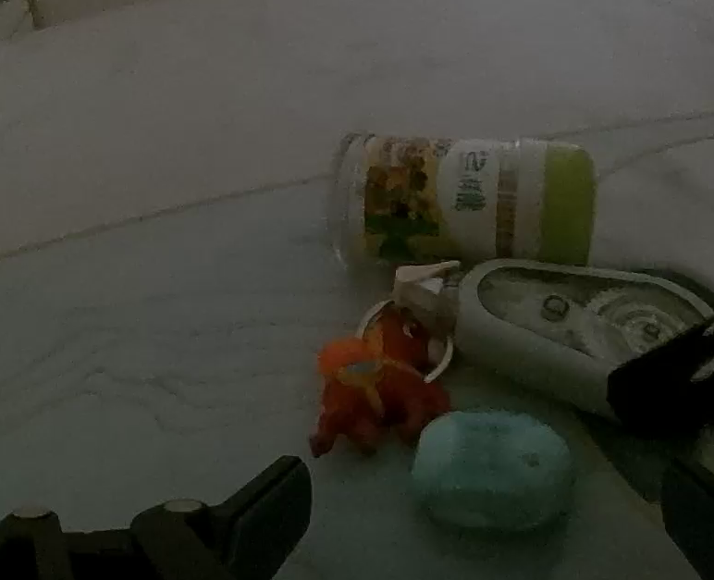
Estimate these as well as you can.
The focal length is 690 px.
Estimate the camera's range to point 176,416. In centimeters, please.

Estimated at 19.6 centimeters.

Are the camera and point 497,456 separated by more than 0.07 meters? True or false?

True.

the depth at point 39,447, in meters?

Estimated at 0.192 meters.

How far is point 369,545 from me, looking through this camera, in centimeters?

The depth is 15.9 centimeters.

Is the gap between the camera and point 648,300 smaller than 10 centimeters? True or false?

False.

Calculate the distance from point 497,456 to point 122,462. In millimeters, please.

approx 107 millimeters

